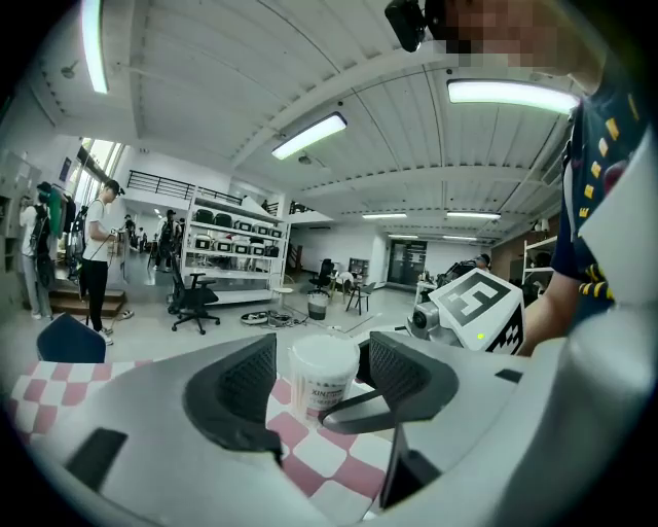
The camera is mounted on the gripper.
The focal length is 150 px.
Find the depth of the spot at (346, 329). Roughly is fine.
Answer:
It's 102 inches away.
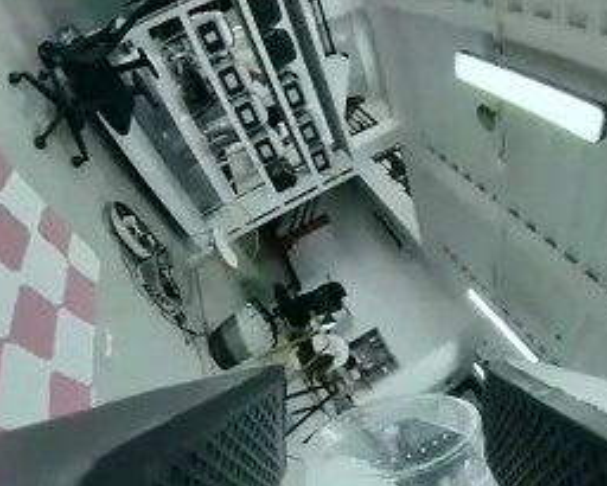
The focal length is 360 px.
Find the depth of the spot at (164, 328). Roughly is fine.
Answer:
It's 94 inches away.
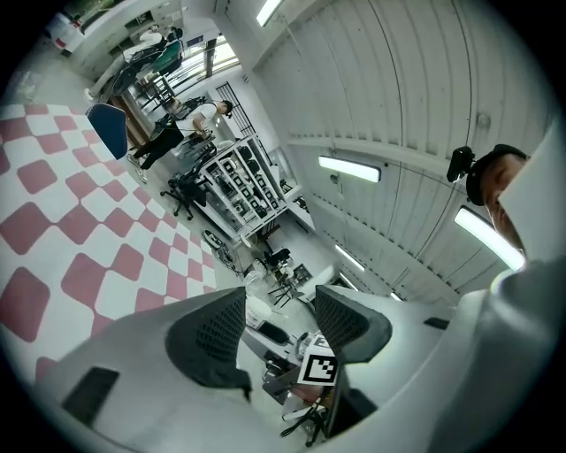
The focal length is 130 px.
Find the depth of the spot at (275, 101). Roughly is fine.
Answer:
It's 100 inches away.
